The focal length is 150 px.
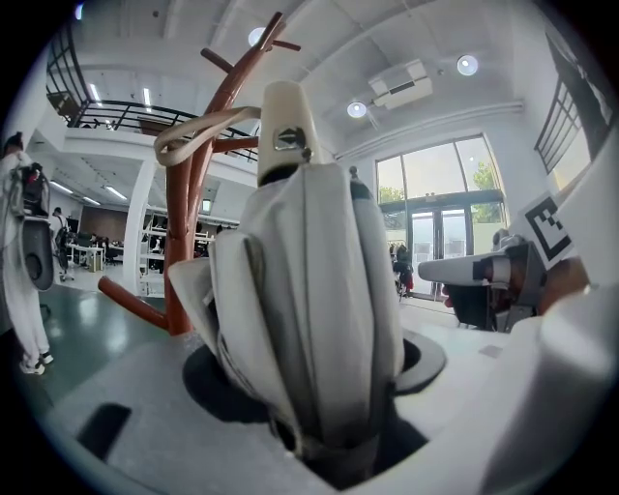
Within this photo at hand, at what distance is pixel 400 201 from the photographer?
372.9 cm

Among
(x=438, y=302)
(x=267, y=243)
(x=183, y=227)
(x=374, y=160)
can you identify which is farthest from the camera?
(x=374, y=160)

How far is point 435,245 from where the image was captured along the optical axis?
299.7 centimetres

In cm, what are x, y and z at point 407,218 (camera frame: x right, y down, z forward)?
(262.9, -75.5, 356.4)

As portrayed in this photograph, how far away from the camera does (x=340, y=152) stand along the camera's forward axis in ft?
15.056

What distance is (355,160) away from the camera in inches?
178.49

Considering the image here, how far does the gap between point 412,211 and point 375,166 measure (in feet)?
5.931

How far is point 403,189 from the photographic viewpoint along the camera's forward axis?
3667 millimetres

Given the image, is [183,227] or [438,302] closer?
[183,227]

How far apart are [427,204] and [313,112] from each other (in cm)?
431.7

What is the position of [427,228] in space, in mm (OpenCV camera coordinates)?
(2978, -431, 3162)

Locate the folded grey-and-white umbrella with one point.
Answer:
[310, 318]

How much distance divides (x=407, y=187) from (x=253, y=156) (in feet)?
13.703

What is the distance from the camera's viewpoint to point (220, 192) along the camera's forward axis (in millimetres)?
3128

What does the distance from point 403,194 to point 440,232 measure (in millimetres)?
1468

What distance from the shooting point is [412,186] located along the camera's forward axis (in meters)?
3.468

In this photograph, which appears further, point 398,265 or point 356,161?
point 356,161

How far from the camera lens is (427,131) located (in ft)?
8.977
